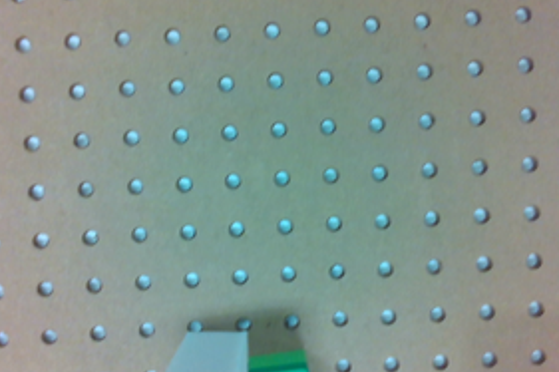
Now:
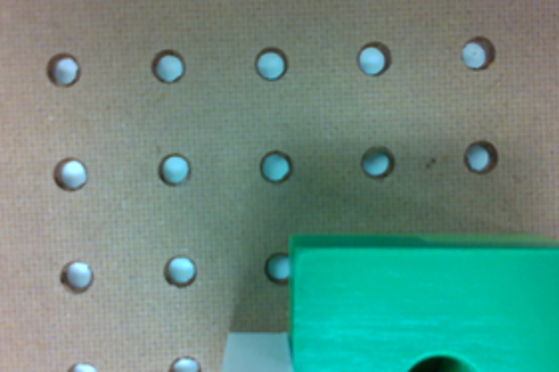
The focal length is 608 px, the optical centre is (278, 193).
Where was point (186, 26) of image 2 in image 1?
[152, 263]
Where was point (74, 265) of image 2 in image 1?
out of view
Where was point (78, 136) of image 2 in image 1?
[102, 314]
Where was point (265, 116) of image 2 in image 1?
[190, 303]
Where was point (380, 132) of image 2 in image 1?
[244, 310]
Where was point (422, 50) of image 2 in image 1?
[263, 272]
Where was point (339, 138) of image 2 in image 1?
[225, 313]
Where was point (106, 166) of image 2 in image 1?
[115, 328]
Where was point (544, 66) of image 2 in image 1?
[320, 279]
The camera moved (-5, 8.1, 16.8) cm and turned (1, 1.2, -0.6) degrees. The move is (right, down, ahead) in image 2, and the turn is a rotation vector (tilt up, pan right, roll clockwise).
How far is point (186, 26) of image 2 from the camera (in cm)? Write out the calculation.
Match in image 1: (152, 263)
Lens distortion: small
Without the rotation = (152, 263) rotated by (-1, -1.2, 0.6) degrees = (138, 273)
Parallax in y = 273 - 26 = 247 px
Pixels from centre = 273 - 193 = 80 px
Depth = (focal length · move down - pixels from centre · move ahead) / parallax = (608 · 8.1 - 80 · 16.8) / 247 = (4924.8 - 1344) / 247 = 3580.8 / 247 = 14.5 cm
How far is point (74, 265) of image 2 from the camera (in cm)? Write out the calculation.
Match in image 1: out of view, so can't triangulate
Depth ≈ 15.2 cm
